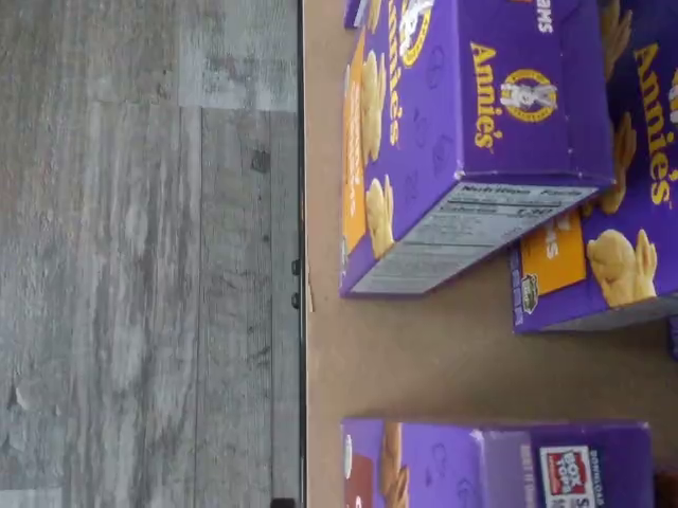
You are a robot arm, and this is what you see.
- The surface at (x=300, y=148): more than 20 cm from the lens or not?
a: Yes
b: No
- a
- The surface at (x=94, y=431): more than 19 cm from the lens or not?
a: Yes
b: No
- a
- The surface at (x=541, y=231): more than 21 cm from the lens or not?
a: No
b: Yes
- b
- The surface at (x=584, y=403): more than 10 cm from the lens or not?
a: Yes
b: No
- a
